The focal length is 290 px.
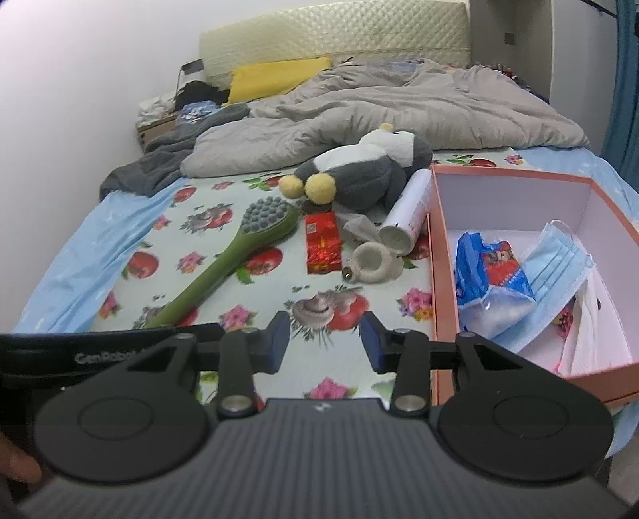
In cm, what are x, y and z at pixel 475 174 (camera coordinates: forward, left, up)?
(40.0, -22.9, 10.8)

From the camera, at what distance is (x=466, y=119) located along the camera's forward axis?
0.664 m

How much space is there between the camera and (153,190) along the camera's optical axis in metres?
0.764

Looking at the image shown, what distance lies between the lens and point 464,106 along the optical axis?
2.249 ft

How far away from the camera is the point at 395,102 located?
29.60 inches

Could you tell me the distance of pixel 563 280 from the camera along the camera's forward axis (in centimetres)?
25.8

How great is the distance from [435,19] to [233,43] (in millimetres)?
1349

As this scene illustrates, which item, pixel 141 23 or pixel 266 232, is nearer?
pixel 266 232

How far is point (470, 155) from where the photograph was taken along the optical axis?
0.670 metres

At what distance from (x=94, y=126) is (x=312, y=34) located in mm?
1447

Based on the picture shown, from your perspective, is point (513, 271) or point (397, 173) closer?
point (513, 271)

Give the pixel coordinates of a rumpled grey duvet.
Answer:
(399,100)

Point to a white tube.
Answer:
(403, 215)

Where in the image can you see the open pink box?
[437, 279]

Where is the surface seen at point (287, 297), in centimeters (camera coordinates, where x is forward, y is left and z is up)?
(41.7, 5.3, -7.4)

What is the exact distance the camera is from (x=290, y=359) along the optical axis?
33.9cm

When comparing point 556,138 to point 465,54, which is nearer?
point 556,138

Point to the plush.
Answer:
(359, 171)

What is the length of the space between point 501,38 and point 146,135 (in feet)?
8.384

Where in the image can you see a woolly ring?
(373, 262)

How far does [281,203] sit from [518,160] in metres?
0.608

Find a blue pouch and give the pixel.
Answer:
[487,279]

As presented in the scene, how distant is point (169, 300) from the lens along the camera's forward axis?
1.446 ft
